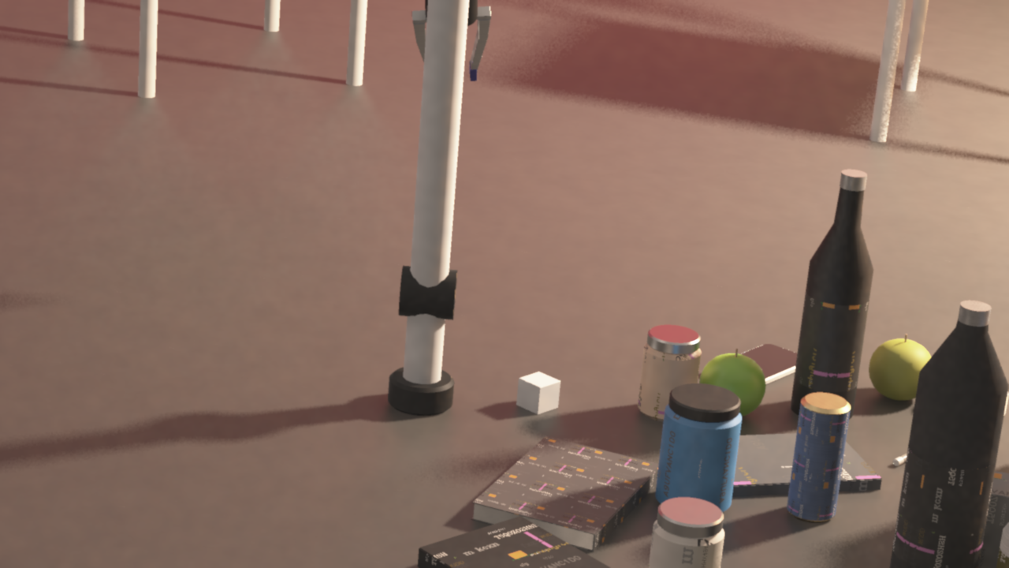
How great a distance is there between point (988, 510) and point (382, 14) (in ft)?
7.984

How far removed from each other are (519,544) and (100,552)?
420 mm

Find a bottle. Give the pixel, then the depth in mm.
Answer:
(952, 449), 2256 mm

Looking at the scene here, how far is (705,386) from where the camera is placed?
2487mm

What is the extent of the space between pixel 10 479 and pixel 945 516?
971mm

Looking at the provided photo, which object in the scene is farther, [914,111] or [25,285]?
[914,111]

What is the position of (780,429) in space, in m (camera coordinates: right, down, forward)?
(0.327, 0.172, 2.717)

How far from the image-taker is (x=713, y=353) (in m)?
2.931

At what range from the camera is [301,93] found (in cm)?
392.5

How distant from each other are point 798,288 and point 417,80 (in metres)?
1.104

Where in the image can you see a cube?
(538, 393)

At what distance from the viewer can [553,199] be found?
3.479 metres

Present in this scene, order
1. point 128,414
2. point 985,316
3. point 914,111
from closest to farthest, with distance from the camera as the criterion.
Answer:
point 985,316 < point 128,414 < point 914,111

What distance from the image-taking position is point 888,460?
104.61 inches

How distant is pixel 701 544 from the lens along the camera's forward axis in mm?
2127

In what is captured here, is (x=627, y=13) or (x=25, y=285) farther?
(x=627, y=13)

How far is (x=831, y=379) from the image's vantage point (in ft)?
8.951

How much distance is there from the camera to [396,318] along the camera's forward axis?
295.9cm

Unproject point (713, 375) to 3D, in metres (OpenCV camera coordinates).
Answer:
(0.247, 0.107, 2.711)
